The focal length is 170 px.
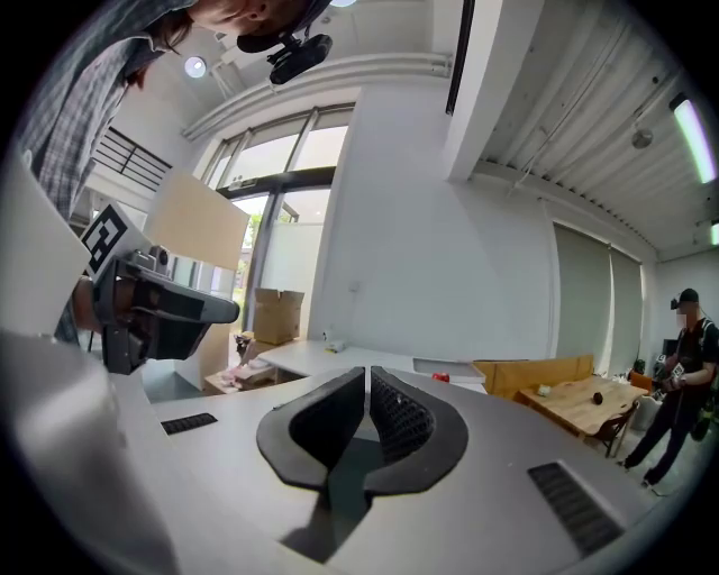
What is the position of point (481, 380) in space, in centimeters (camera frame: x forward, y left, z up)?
(70.6, -59.2, -48.5)

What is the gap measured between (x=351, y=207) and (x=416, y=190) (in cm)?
65.1

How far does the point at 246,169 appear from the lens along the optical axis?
2367mm

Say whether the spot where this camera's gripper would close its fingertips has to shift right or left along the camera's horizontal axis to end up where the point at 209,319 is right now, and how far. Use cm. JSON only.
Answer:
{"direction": "left", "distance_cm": 15.1}

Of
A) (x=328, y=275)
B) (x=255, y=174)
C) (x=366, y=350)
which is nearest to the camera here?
(x=366, y=350)

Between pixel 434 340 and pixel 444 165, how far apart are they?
5.681 feet

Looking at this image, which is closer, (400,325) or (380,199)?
(400,325)

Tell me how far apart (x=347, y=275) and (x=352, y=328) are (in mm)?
462

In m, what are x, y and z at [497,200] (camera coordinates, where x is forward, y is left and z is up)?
(1.341, -1.311, 0.858)

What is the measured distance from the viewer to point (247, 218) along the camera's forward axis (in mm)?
1689

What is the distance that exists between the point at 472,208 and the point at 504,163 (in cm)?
70.3

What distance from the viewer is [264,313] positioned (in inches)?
48.32

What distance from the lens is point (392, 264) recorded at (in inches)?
56.37

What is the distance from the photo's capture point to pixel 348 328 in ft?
4.696

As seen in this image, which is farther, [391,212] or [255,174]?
[255,174]

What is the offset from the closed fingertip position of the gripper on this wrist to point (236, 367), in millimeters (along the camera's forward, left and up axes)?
(829, 887, -513)

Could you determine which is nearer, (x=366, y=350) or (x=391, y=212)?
(x=366, y=350)

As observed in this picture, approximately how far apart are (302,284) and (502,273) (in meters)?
2.027

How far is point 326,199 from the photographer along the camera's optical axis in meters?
1.974

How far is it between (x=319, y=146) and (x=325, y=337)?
2717mm

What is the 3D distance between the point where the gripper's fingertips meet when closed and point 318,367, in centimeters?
83.6

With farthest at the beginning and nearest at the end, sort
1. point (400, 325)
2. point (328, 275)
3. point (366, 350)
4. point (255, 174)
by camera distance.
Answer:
point (255, 174) > point (328, 275) > point (400, 325) > point (366, 350)

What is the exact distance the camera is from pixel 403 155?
1530mm

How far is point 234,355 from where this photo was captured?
5.228 feet

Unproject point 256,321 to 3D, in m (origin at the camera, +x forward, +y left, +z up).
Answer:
(1.229, 0.892, -0.293)

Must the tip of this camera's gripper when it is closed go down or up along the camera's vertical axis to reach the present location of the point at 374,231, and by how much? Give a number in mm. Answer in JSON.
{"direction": "up", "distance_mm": 541}

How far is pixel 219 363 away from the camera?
138.0 centimetres
